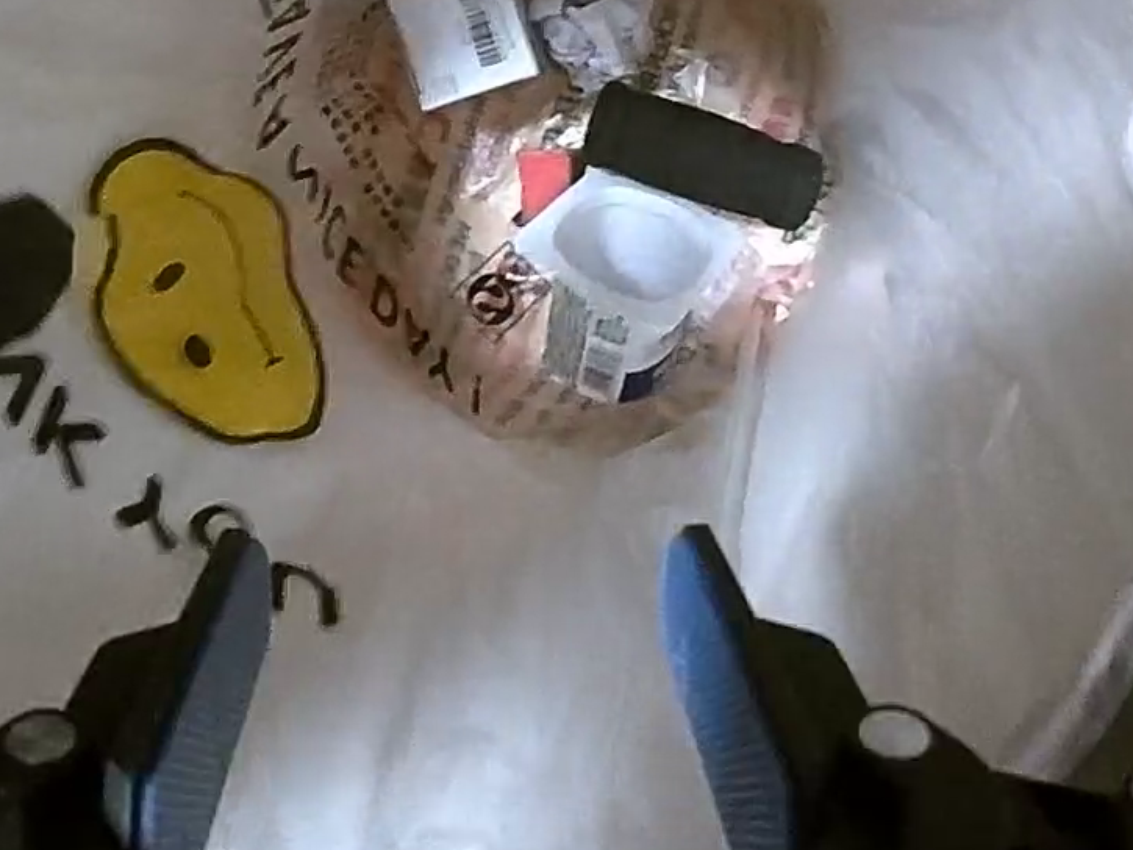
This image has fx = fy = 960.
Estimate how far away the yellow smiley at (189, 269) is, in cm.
28.1
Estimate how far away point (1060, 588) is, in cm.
9.5
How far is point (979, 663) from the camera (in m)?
0.107
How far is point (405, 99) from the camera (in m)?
0.362
